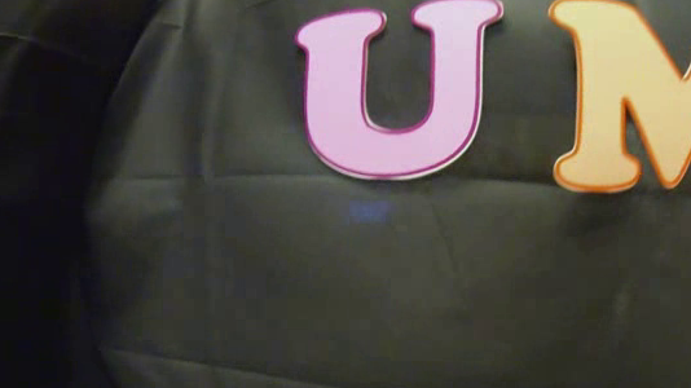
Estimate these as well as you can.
between the spot at pixel [685, 43] and the spot at pixel [216, 186] which is further from camera
Answer:
spot at pixel [216, 186]
I'd like the distance from the camera to the spot at pixel [370, 119]. Measure in m.
Answer:
0.537
Where along the depth axis is the spot at pixel [485, 286], counting from the camera, in m?
Answer:
0.461
